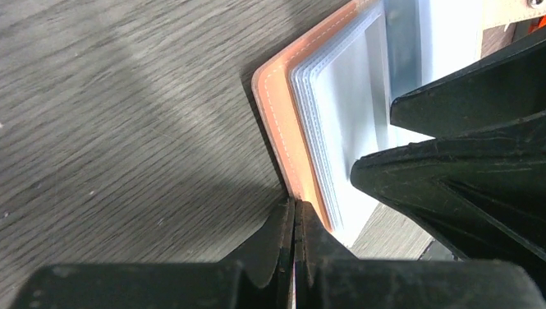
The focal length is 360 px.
Estimate depth: the spot at (52,25). 8.0 cm
Tell me which of the spot at (108,38) and the spot at (406,186) is more distant from the lens. the spot at (406,186)
camera distance: the spot at (461,191) less than the spot at (282,272)? no
How far are the spot at (282,272) and the spot at (461,191) from each other? 7.3 cm
Say the depth of the spot at (43,123). 8.4 cm
